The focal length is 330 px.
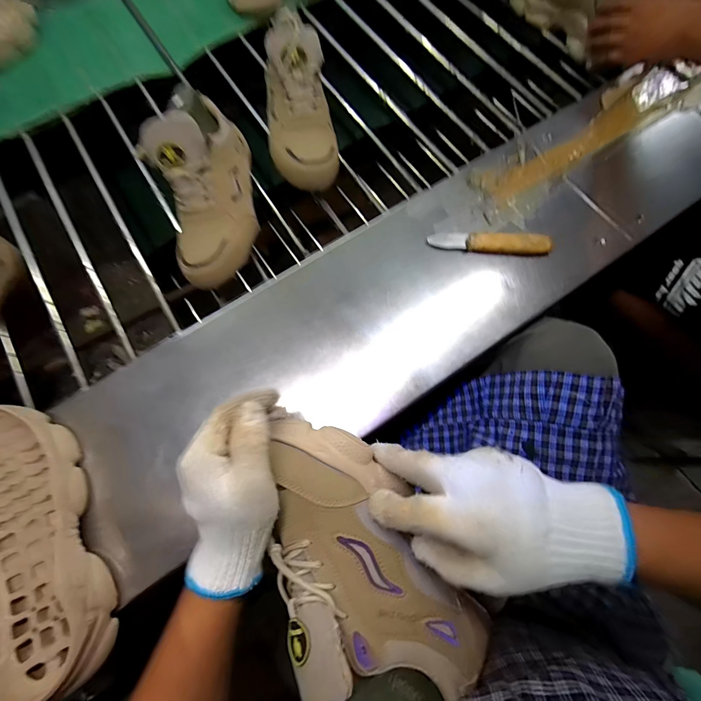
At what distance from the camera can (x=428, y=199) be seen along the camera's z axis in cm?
47.7

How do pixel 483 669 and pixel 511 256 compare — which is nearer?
pixel 483 669

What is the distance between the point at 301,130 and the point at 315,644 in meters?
0.583

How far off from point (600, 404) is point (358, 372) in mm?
273

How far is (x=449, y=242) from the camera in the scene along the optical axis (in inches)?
17.91

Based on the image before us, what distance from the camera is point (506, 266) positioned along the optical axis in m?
0.444

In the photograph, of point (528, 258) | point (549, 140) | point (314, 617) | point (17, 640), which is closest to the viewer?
point (314, 617)

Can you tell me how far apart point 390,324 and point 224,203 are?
27.1cm

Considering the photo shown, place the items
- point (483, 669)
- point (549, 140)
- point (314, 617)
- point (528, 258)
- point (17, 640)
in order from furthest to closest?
point (549, 140), point (528, 258), point (17, 640), point (483, 669), point (314, 617)

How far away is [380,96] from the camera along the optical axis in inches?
23.49

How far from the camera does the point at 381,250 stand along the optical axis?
44.5 cm

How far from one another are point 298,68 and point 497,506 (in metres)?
0.575

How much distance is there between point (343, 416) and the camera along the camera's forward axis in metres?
0.394

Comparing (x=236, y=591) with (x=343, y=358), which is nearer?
(x=236, y=591)

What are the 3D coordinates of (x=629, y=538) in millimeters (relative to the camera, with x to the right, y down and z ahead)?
(194, 131, 231)

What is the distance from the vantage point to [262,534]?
26.5 centimetres

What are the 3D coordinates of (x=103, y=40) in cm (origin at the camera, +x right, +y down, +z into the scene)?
(-47.7, -59.8, 64.2)

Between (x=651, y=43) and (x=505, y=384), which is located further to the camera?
(x=651, y=43)

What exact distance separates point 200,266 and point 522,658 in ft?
1.691

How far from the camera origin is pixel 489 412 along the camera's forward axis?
442 millimetres

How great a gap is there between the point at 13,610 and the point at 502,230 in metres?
0.701

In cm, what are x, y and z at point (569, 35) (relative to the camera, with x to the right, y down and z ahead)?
(38.5, -55.3, 58.4)

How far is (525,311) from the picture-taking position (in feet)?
1.398
